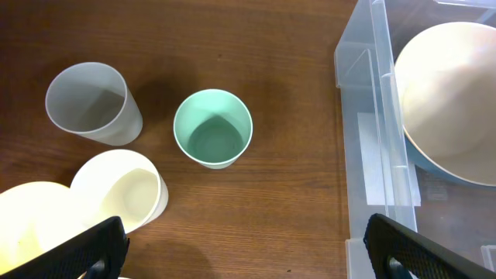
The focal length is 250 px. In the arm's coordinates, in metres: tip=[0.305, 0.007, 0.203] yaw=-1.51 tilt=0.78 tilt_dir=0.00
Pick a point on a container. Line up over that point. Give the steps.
Container: pixel (446, 209)
Spot straight below the gripper: (236, 225)
Error right in the image ≈ 0.270 m
Error up in the image ≈ 0.022 m
Image right, in the arm's axes = (cos(yaw), sin(yaw)) = (cos(-1.51), sin(-1.51)) = (0.061, -0.998)
Image up, in the arm's axes = (-sin(yaw), cos(yaw)) = (0.998, 0.061)
Move = error right × image right + error up × image up = 0.270 × (0.061, -0.998) + 0.022 × (0.998, 0.061) = (0.038, -0.268) m
Goal = tip + move = (0.305, 0.007) + (0.038, -0.268) = (0.343, -0.261) m
Distance to move = √(0.038² + (-0.268)²) = 0.271 m
Already lined up (within 0.02 m)? 0.271 ≥ 0.02, so no
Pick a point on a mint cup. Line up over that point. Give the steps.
Mint cup: pixel (212, 119)
Spot straight below the gripper: (236, 225)
Error right in the image ≈ -0.033 m
Error up in the image ≈ 0.125 m
Image right, in the arm's axes = (cos(yaw), sin(yaw)) = (cos(-1.51), sin(-1.51)) = (0.061, -0.998)
Image up, in the arm's axes = (-sin(yaw), cos(yaw)) = (0.998, 0.061)
Move = error right × image right + error up × image up = -0.033 × (0.061, -0.998) + 0.125 × (0.998, 0.061) = (0.123, 0.041) m
Goal = tip + move = (0.305, 0.007) + (0.123, 0.041) = (0.428, 0.048) m
Distance to move = √(0.123² + 0.041²) = 0.130 m
Already lined up (within 0.02 m)? 0.130 ≥ 0.02, so no
